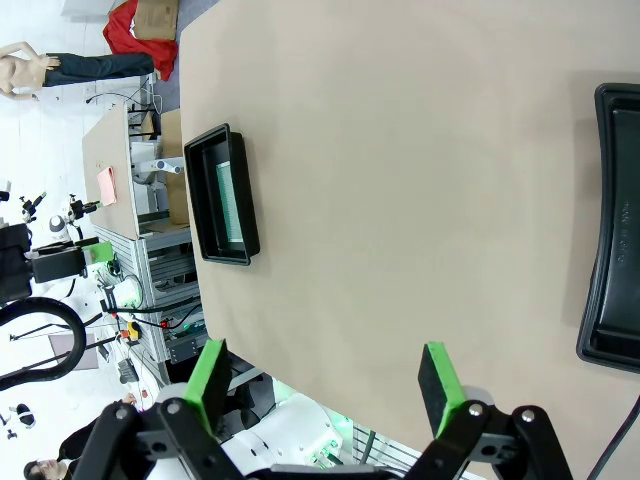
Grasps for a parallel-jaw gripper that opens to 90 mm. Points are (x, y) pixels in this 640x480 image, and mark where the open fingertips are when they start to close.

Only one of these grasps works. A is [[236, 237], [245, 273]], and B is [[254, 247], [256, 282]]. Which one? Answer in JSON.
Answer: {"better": "A", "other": "off_balance"}

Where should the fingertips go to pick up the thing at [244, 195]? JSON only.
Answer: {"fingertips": [[234, 238], [236, 271]]}

